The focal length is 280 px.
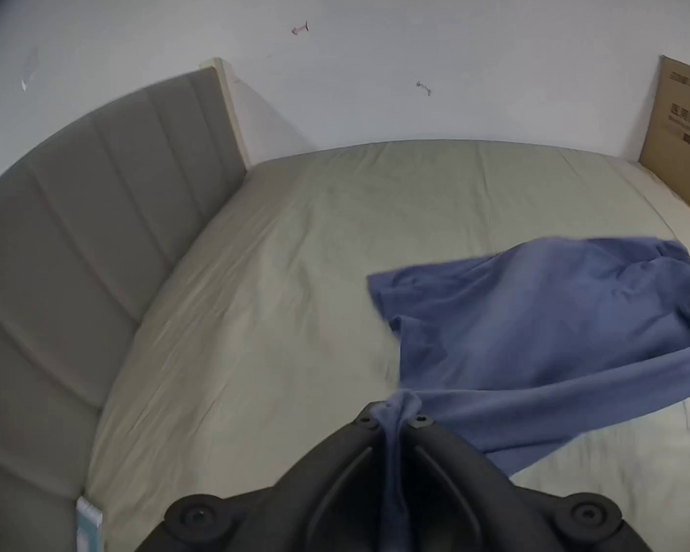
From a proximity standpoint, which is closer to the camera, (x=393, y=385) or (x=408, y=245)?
(x=393, y=385)

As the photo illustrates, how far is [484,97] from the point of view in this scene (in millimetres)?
653

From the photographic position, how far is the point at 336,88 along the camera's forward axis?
70.6 cm

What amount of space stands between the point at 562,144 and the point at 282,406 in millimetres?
1081

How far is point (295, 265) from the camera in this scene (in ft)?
1.369

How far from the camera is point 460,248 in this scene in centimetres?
37.8

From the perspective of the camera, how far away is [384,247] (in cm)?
40.9

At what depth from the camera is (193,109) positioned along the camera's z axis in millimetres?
551

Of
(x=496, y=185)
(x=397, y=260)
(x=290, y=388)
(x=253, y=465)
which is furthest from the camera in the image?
(x=496, y=185)

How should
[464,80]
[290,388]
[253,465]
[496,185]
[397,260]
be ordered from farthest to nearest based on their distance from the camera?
[464,80]
[496,185]
[397,260]
[290,388]
[253,465]

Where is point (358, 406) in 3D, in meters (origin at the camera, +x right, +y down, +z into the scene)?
(0.010, 0.125, 0.246)

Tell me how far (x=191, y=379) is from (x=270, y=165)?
696 mm

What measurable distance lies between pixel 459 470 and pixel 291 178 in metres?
0.723

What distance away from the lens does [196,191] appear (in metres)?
0.593

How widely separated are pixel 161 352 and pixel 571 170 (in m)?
0.970

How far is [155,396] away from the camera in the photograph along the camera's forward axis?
0.966ft

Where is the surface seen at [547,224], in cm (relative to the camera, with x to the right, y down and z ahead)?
(34.5, -9.6, 38.7)

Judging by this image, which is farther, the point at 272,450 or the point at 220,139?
the point at 220,139

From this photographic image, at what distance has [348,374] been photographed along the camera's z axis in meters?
0.274

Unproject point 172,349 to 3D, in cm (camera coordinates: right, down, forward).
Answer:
(-25.2, 10.0, 34.7)

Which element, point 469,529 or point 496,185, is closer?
point 469,529

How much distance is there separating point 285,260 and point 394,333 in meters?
0.218

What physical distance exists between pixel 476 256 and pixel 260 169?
711 mm
